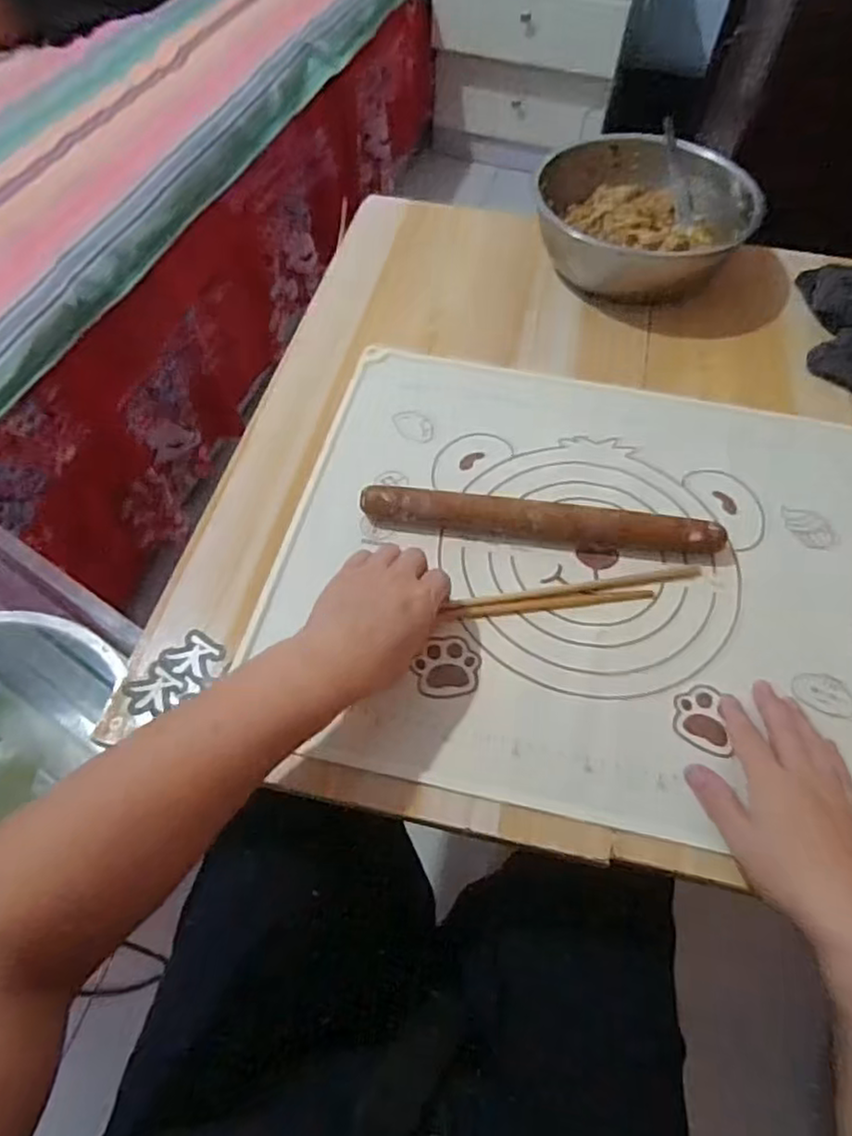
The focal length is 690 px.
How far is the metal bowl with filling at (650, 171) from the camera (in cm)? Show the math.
Edges: (536, 216), (764, 216)
True span ~ 24.4 cm
Span in the image = 764 - 536 = 228 px
Depth = focal length * true span / span in the image = 690 * 24.4 / 228 = 73.8 cm
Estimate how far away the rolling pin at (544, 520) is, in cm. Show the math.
Edges: (360, 503), (726, 544)
True span ~ 29.0 cm
Span in the image = sqrt((726 - 360)**2 + (544 - 503)**2) = 368 px
Depth = focal length * true span / span in the image = 690 * 29.0 / 368 = 54.4 cm
